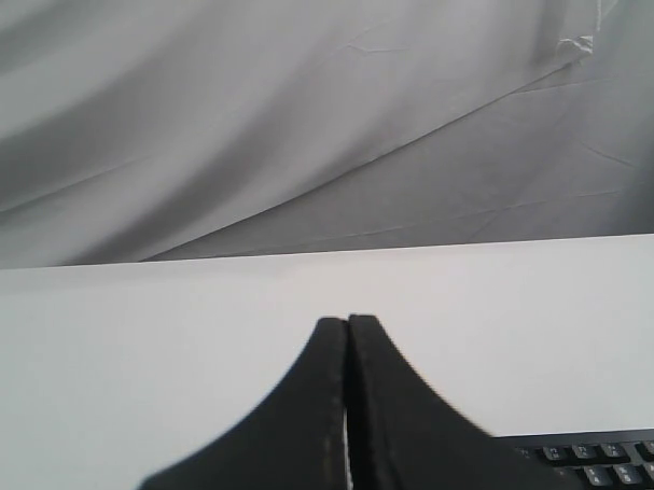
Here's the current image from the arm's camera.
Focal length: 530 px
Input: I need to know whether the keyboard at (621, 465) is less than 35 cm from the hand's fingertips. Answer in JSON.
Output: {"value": true}
